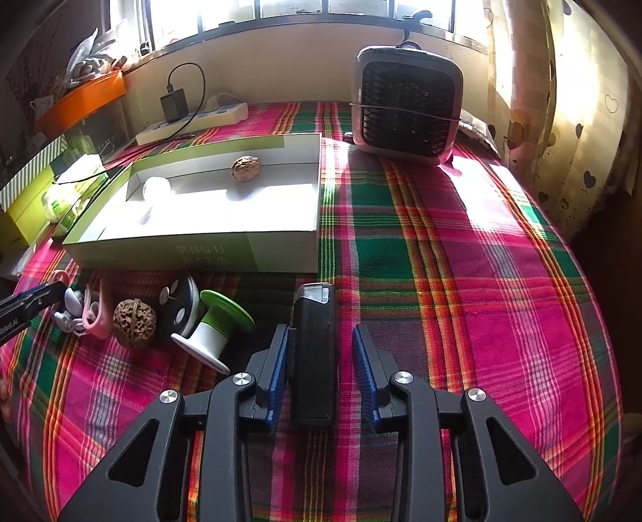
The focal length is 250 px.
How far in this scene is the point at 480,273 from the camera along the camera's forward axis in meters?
0.152

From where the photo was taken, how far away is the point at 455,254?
6.43 inches

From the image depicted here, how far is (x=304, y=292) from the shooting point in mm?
115

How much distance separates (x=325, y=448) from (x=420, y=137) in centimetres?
27.0

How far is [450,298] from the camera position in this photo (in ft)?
0.461

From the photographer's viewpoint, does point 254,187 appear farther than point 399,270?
Yes

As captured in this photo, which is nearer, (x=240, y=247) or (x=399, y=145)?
(x=240, y=247)

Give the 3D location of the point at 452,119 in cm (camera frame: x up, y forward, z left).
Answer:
(15.0, 18.8, -13.4)

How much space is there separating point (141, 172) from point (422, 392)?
0.349 metres

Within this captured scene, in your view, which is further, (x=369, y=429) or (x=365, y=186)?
(x=365, y=186)

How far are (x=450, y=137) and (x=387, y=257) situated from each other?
16.6 cm

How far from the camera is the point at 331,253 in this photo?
0.165 m

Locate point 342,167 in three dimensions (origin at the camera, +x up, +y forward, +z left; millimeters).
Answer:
(106, 241, -25)

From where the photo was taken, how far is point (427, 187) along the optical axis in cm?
21.9

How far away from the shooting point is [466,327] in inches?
4.99

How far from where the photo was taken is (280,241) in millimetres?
133

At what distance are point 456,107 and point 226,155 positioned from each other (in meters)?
0.246

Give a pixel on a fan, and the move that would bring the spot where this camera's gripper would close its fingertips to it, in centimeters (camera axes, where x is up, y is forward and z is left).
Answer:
(405,109), offset (19.6, 6.7, -8.5)
